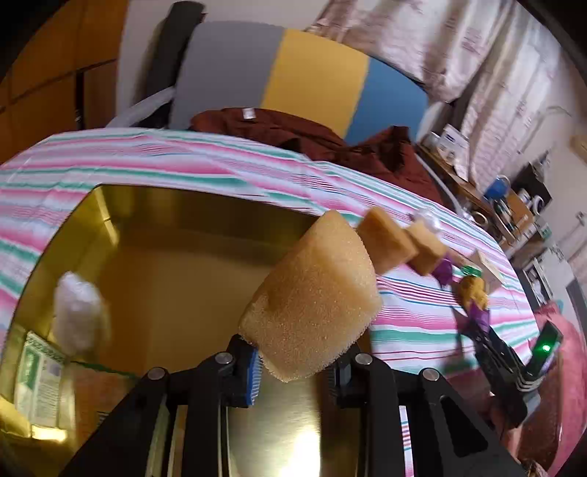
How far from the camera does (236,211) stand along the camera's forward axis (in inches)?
8.31

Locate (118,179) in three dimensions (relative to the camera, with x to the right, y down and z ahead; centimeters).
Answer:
(-25.0, -11.0, 23.9)

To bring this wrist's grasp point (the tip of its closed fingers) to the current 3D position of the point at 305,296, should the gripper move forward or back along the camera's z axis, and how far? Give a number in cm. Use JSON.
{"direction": "back", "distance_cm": 6.0}

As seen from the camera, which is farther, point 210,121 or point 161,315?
point 210,121

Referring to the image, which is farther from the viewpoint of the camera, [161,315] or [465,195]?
[465,195]

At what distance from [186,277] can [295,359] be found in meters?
0.15

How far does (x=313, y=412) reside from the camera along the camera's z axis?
148 millimetres

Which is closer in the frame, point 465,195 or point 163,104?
point 163,104

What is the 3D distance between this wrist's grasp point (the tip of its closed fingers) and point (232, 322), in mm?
72

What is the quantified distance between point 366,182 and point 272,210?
301 mm

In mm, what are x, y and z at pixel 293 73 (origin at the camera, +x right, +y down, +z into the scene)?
(7, -708, 659)

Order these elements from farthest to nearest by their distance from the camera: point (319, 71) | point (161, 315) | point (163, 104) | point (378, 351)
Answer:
point (319, 71), point (163, 104), point (378, 351), point (161, 315)

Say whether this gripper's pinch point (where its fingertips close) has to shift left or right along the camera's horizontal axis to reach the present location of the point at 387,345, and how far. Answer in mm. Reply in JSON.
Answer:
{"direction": "right", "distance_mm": 97}

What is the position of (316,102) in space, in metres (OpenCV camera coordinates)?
(0.100, -0.617, 0.746)

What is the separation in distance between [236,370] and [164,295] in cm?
13.4

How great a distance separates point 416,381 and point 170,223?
24.3 cm

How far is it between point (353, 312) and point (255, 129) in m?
0.78

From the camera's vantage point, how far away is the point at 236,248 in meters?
0.23

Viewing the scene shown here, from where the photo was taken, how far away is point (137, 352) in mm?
135

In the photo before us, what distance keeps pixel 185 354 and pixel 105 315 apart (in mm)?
83

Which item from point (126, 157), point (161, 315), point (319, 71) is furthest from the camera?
point (319, 71)

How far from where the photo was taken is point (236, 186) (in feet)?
0.92

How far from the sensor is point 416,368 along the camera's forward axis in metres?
0.19

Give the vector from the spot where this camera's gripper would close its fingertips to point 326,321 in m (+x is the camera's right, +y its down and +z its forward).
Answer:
(0.011, -0.014, -0.062)

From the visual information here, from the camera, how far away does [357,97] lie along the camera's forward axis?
0.74 m

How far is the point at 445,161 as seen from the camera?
1.01 m

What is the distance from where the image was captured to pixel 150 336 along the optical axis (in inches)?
5.77
